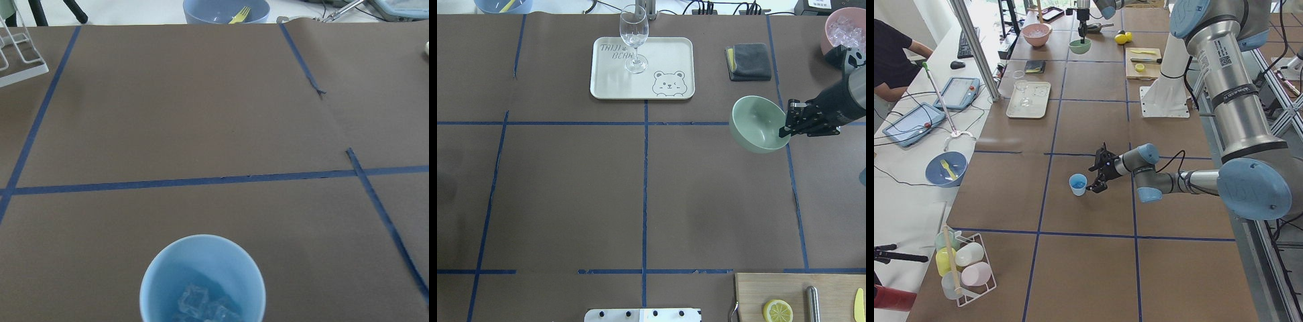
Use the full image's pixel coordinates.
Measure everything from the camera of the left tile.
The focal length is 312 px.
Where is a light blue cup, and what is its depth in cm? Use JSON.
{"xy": [202, 280], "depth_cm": 24.1}
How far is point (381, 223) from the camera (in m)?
0.327
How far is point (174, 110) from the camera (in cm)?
44.0
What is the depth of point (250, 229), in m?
0.317
